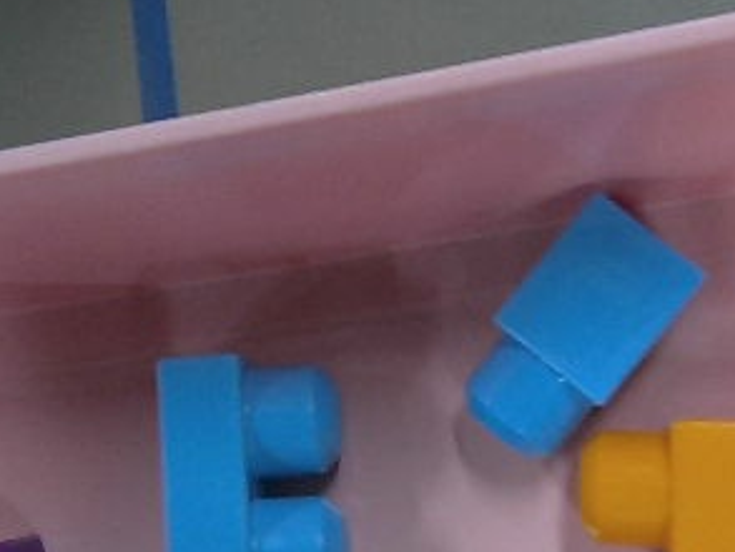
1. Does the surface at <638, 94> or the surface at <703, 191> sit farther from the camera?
The surface at <703, 191>
